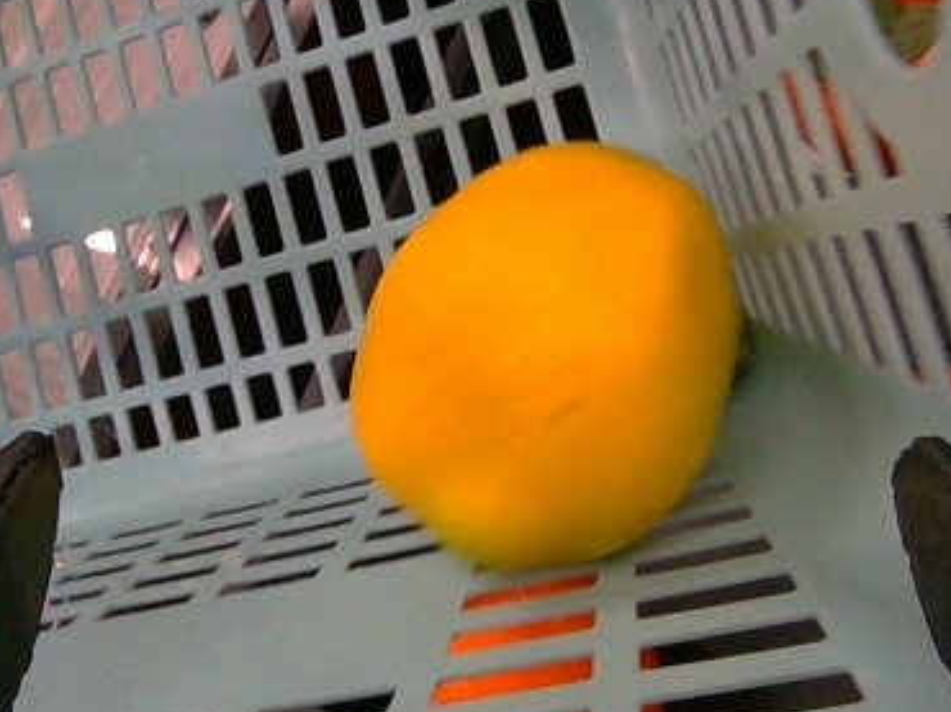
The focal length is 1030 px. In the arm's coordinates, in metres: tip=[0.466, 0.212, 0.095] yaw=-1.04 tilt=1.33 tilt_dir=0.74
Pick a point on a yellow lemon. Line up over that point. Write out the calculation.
Yellow lemon: pixel (553, 348)
Spot straight below the gripper: (767, 664)
Gap right in the image ≈ -0.020 m
Gap up in the image ≈ 0.056 m
Image right, in the arm's axes = (cos(yaw), sin(yaw)) = (cos(-1.04), sin(-1.04)) = (0.506, -0.862)
Image up, in the arm's axes = (-sin(yaw), cos(yaw)) = (0.862, 0.506)
Move = gap right · image right + gap up · image up = -0.020 · (0.506, -0.862) + 0.056 · (0.862, 0.506) = (0.038, 0.046) m
Goal = tip + move = (0.466, 0.212) + (0.038, 0.046) = (0.504, 0.258) m
Distance to move = √(0.038² + 0.046²) = 0.060 m
Lined up to begin with (within 0.02 m)? 0.060 ≥ 0.02, so no
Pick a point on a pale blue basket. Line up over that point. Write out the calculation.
Pale blue basket: pixel (183, 78)
Spot straight below the gripper: (767, 664)
Gap right in the image ≈ -0.131 m
Gap up in the image ≈ 0.203 m
Image right, in the arm's axes = (cos(yaw), sin(yaw)) = (cos(-1.04), sin(-1.04)) = (0.506, -0.862)
Image up, in the arm's axes = (-sin(yaw), cos(yaw)) = (0.862, 0.506)
Move = gap right · image right + gap up · image up = -0.131 · (0.506, -0.862) + 0.203 · (0.862, 0.506) = (0.109, 0.216) m
Goal = tip + move = (0.466, 0.212) + (0.109, 0.216) = (0.575, 0.428) m
Distance to move = √(0.109² + 0.216²) = 0.242 m
Lined up to begin with (within 0.02 m)? 0.242 ≥ 0.02, so no
